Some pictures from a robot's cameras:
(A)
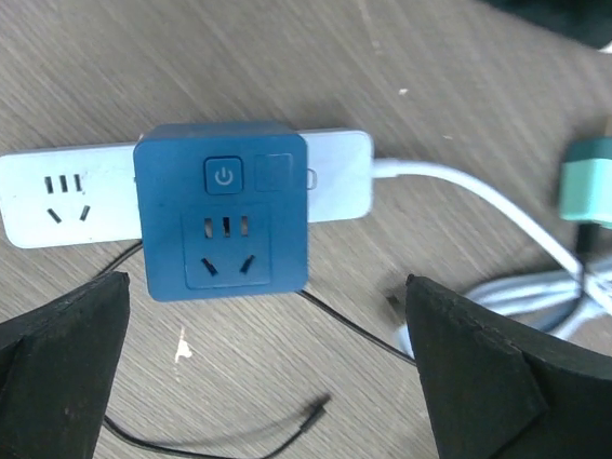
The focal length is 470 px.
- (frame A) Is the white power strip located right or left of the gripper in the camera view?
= left
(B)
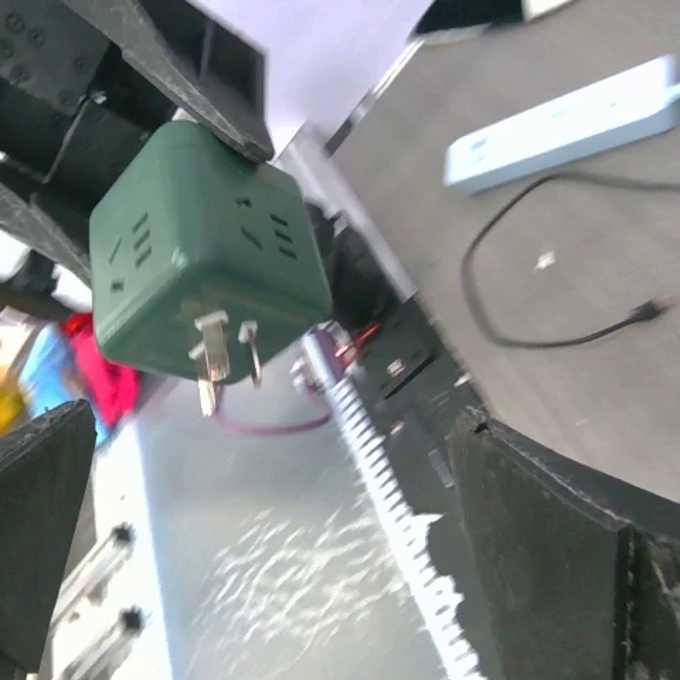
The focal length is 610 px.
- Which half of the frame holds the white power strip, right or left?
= right
